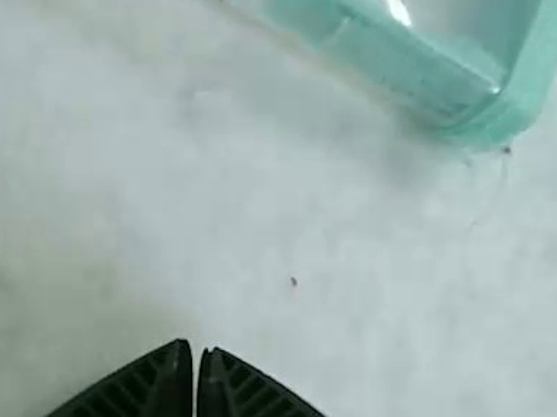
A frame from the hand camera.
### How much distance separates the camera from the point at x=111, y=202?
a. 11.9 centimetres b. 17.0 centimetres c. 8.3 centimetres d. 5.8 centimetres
b

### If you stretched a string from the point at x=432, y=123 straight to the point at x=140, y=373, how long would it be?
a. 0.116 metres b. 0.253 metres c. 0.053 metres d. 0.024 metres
a

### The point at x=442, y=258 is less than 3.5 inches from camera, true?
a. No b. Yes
a

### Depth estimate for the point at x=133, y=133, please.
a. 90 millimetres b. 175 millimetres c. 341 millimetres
b

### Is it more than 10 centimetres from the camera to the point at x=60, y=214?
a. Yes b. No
a

